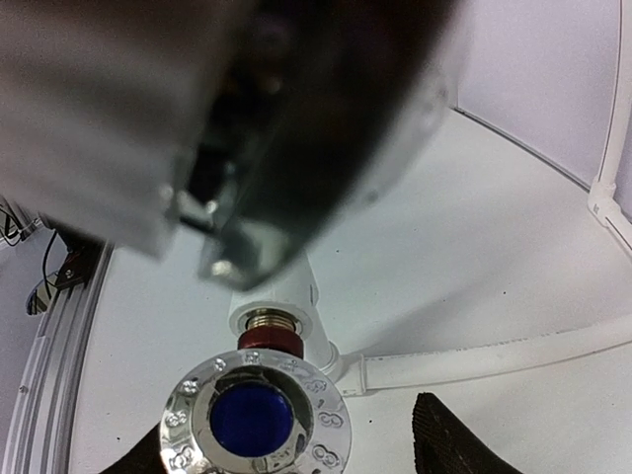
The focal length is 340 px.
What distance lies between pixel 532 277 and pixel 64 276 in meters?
0.630

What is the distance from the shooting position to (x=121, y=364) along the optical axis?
1.047ft

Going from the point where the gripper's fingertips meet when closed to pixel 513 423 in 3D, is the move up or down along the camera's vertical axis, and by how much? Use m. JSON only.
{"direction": "down", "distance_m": 0.091}

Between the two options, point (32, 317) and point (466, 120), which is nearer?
point (32, 317)

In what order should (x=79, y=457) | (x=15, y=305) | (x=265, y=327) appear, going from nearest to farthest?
(x=265, y=327)
(x=79, y=457)
(x=15, y=305)

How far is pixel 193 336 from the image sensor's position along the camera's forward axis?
33.6cm

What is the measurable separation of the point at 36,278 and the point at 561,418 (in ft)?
2.431

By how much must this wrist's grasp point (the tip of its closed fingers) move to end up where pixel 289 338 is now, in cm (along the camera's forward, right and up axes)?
(4.2, -1.0, 1.0)

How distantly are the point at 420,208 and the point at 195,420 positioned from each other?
1.337 feet

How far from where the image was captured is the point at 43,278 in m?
0.459

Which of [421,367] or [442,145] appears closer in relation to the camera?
[421,367]

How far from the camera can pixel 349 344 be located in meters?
0.295

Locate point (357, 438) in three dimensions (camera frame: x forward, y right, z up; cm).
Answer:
(22.6, 3.7, -15.3)

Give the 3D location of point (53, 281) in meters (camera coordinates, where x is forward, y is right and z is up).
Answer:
(0.446, -0.417, -0.072)

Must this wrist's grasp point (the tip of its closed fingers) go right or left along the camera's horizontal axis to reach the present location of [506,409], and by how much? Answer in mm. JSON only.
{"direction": "right", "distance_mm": 151}

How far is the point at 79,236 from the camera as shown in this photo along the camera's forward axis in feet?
1.531

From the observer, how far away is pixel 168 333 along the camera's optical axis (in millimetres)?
344

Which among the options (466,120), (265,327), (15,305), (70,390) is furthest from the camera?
(466,120)

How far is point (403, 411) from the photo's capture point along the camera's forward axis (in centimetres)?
23.5

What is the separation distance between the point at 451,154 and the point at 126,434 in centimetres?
58.4

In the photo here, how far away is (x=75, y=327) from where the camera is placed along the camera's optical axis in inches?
14.32

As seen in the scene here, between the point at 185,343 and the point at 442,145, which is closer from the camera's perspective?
the point at 185,343

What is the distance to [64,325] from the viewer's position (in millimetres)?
368

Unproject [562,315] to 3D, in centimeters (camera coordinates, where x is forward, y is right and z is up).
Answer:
(25.7, 24.2, -7.4)

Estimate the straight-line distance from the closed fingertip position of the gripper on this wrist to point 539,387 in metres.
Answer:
0.233

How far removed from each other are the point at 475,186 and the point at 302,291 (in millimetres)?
383

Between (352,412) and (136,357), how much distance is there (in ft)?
0.775
